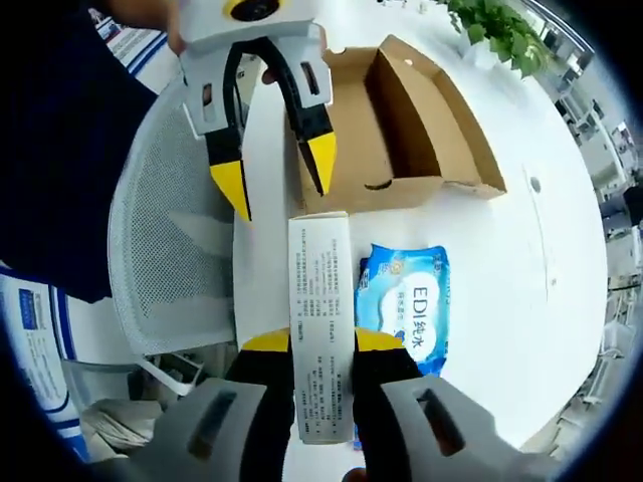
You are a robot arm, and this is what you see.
more distant: the long white carton at pixel [319, 301] or the blue wipes pack at pixel [407, 306] ... the blue wipes pack
the point at [175, 154] z-depth ... 25.4cm
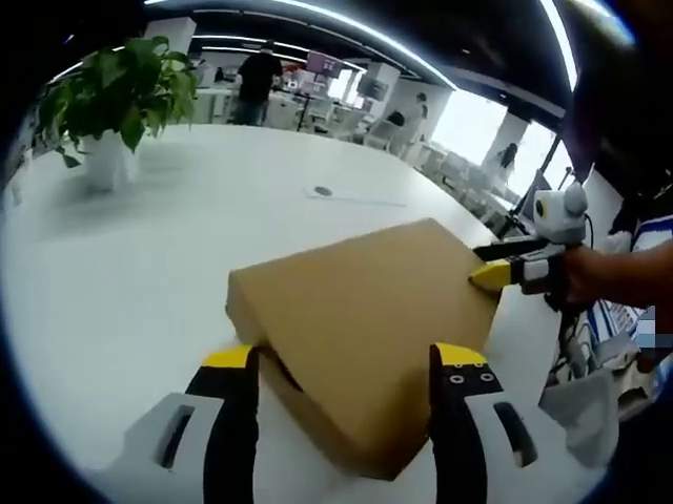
more distant: the box at pixel [364, 331] or the white bench at pixel [189, 210] ... the white bench
the point at [392, 265] z-depth ... 18.7cm
